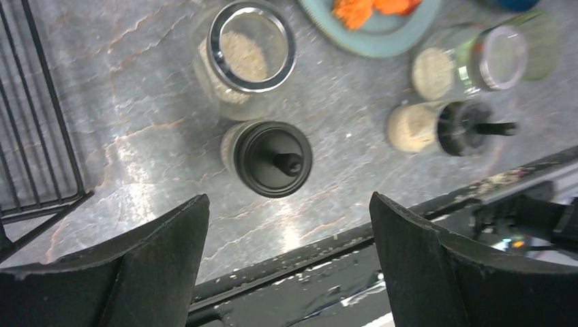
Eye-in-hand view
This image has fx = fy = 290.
Looking at the black lid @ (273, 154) and the blue dish @ (388, 34), the one lying farther from the gripper's fingertips is the blue dish.
Side of the gripper the silver-lidded jar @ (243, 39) is on (as seen in the image): left
The way the black lid must go, vertically in the frame, to land at the silver-lidded jar is up.
